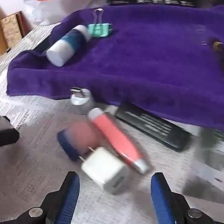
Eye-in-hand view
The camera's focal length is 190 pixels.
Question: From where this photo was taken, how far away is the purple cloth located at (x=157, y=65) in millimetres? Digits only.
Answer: 230

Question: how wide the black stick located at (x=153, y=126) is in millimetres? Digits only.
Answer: 21

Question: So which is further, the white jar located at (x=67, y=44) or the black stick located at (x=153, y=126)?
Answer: white jar

